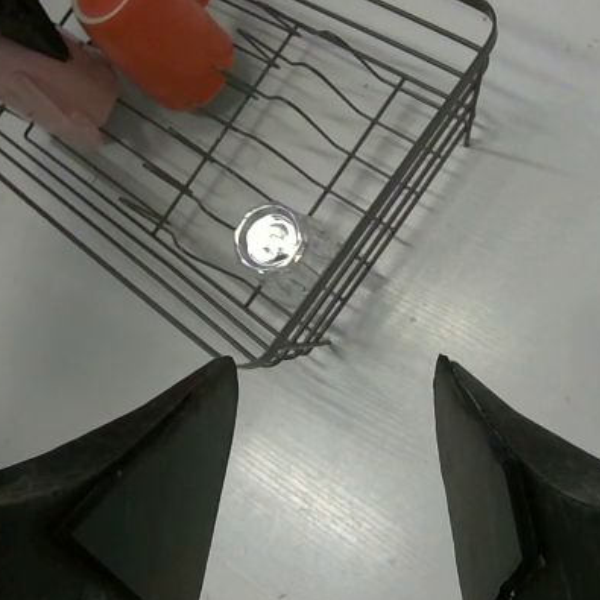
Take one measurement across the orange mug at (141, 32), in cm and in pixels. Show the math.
Real span ≈ 8.5 cm
Edge pixels: (97, 45), (208, 13)
Span in the image = √((208 − 97)² + (45 − 13)²) = 116 px
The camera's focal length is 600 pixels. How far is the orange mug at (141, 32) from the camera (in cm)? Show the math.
Depth = focal length × real span / span in the image = 600 × 8.5 / 116 = 44.0 cm
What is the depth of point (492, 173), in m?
0.425
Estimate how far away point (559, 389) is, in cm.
38.0
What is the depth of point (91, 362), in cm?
49.8
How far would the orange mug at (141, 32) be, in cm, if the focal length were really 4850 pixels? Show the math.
Depth = focal length × real span / span in the image = 4850 × 8.5 / 116 = 355.4 cm
